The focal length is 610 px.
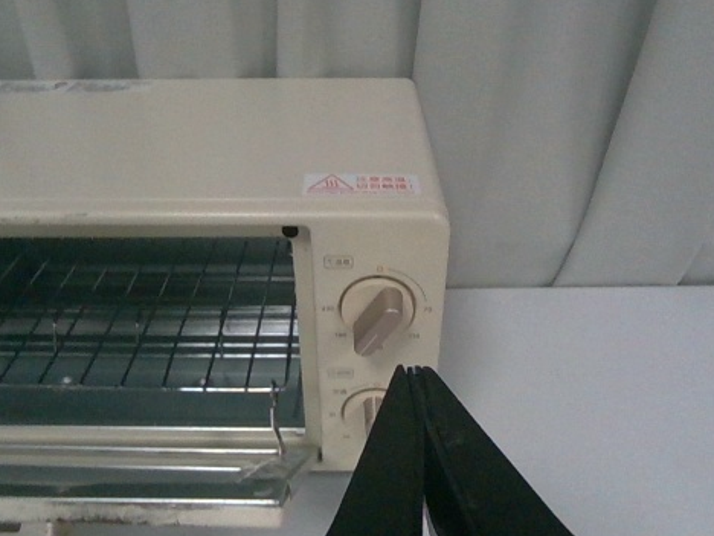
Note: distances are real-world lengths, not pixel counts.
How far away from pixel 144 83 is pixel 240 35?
7.6cm

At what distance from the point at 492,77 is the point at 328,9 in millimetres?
124

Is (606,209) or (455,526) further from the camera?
(606,209)

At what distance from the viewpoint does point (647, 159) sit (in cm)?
45.5

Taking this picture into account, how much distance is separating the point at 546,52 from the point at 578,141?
79 mm

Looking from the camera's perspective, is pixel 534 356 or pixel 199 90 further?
pixel 534 356

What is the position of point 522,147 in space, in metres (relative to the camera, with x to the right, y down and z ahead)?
(0.127, -0.093, 0.467)

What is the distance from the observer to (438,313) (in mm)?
295

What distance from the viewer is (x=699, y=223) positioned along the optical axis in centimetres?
50.0

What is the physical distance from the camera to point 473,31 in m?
0.406

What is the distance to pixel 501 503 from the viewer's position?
7.0cm

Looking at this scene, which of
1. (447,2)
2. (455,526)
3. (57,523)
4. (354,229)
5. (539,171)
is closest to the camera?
(455,526)

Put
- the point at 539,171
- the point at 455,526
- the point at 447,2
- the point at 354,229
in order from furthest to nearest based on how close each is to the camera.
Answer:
the point at 539,171, the point at 447,2, the point at 354,229, the point at 455,526

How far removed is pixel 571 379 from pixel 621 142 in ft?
0.601

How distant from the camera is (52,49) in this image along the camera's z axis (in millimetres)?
414

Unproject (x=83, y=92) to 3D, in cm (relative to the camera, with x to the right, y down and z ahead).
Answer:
(-18.8, -12.0, 40.5)

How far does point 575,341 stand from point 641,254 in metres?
0.098

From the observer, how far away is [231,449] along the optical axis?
357 millimetres

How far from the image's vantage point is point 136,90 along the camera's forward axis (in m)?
0.408

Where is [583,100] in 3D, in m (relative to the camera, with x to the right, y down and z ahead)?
(0.167, -0.124, 0.446)

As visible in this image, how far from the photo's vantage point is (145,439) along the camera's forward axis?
14.06 inches

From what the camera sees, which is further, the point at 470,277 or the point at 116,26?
the point at 470,277

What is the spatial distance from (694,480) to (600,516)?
77 millimetres
